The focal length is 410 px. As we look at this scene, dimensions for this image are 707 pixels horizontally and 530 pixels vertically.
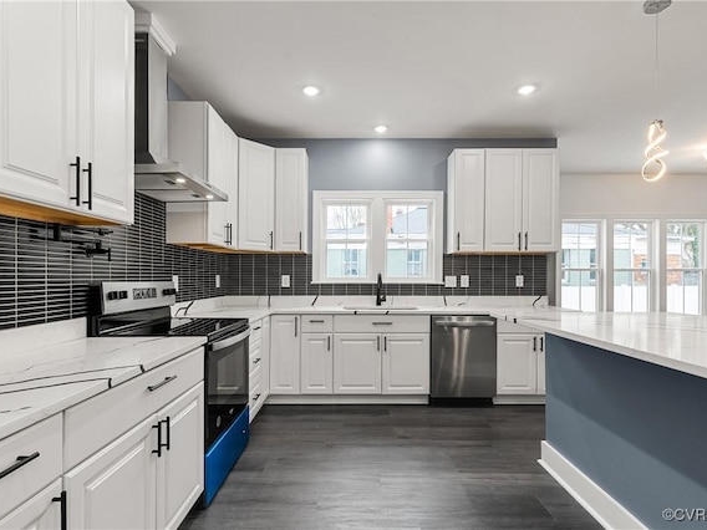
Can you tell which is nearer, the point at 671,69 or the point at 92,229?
the point at 92,229

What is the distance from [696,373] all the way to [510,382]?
286cm

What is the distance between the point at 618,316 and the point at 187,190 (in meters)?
2.56

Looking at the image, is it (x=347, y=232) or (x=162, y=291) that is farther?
(x=347, y=232)

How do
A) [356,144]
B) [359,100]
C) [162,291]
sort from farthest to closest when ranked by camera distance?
[356,144] → [359,100] → [162,291]

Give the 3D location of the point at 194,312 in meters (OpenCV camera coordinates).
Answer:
(-1.32, 0.40, 3.35)

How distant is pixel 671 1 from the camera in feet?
6.96

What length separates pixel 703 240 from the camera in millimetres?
6000

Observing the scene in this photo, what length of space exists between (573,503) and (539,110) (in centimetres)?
295

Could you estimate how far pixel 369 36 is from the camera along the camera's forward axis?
7.91ft

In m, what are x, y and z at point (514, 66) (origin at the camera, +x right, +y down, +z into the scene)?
(1.08, -1.33, 2.77)

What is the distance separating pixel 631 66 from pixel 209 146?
2922 mm

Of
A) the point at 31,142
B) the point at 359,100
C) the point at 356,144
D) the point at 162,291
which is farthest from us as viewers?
the point at 356,144

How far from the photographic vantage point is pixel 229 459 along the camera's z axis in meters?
2.35

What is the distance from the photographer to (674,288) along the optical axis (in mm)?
5992

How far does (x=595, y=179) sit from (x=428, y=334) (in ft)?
12.9

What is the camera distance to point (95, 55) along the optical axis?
5.11 ft

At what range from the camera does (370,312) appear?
368 centimetres

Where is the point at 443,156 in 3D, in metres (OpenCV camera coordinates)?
(0.93, -1.13, 4.27)

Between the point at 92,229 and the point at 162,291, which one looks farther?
the point at 162,291

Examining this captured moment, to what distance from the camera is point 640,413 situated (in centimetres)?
178

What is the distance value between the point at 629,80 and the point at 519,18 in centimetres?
132

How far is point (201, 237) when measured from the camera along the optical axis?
9.51ft
